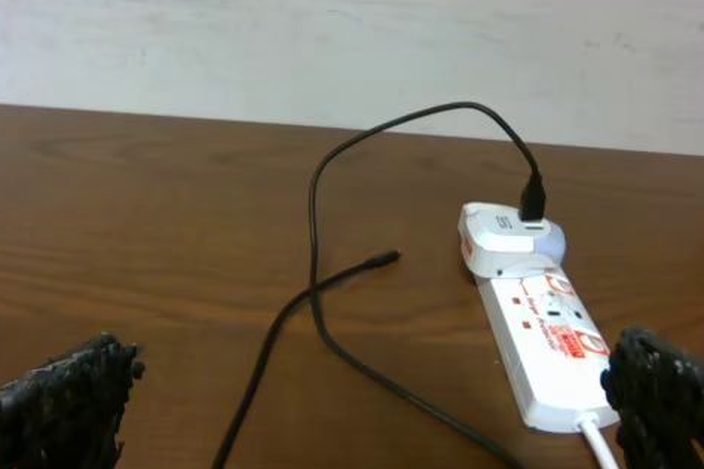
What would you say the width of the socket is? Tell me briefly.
Probably around 2.4 in.
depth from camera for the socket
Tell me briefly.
About 11.6 in.
